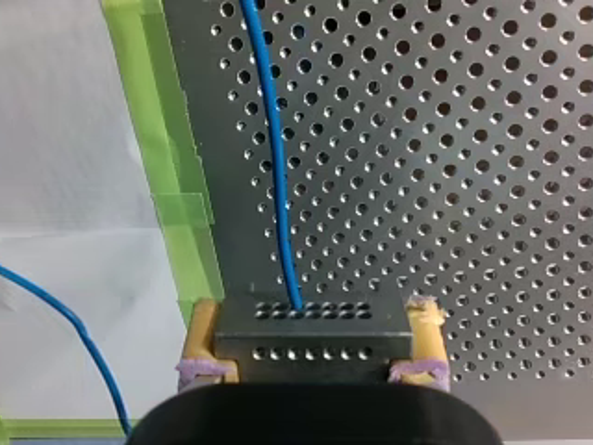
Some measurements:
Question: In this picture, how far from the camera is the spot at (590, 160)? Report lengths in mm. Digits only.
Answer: 340

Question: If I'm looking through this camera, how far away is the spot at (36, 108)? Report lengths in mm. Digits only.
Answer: 402

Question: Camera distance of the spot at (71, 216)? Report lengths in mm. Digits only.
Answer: 437

